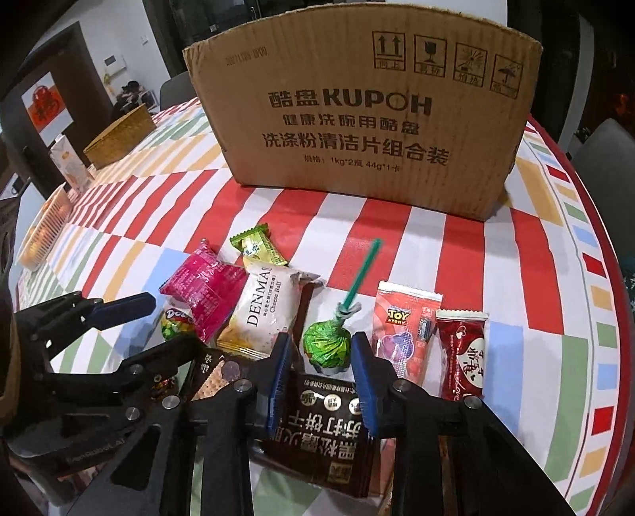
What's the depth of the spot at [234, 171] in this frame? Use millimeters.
around 209 millimeters
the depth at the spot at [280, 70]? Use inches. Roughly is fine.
around 4 inches
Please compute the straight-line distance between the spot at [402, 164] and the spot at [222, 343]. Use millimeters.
around 163 millimeters
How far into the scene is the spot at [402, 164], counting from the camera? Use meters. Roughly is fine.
around 0.15 meters
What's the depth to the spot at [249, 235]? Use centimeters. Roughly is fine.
around 17 centimeters
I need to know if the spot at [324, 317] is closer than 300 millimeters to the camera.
yes
